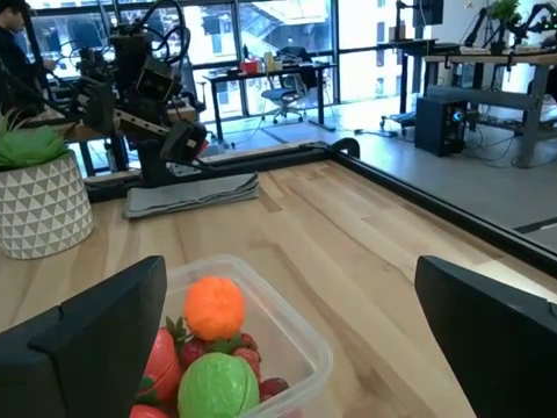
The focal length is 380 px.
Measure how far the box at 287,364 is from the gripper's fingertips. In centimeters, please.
approx. 23.1 cm

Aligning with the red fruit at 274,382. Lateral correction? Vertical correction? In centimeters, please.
0.5 cm to the left, 15.8 cm down

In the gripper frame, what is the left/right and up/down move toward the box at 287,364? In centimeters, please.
0.6 cm to the right, 17.4 cm down

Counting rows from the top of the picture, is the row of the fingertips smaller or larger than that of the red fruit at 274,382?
smaller

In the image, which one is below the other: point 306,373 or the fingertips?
point 306,373

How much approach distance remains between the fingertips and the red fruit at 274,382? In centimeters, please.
approx. 11.5 cm

